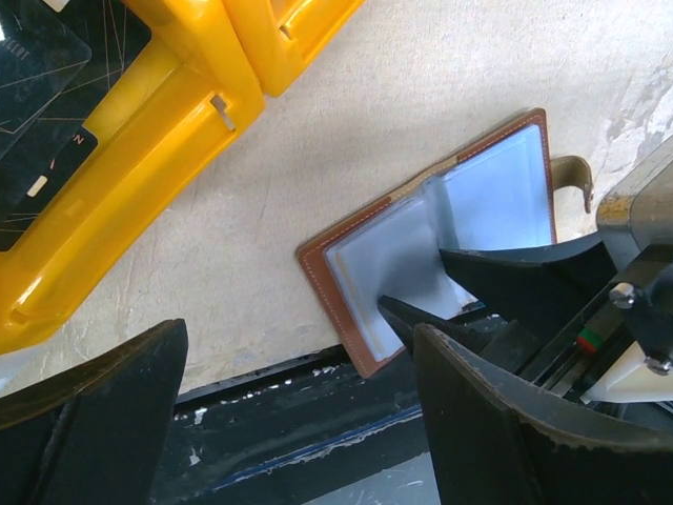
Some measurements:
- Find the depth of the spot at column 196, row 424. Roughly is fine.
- 245 mm.
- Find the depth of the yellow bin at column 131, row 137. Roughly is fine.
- 150 mm.
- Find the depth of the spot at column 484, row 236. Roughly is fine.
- 272 mm.
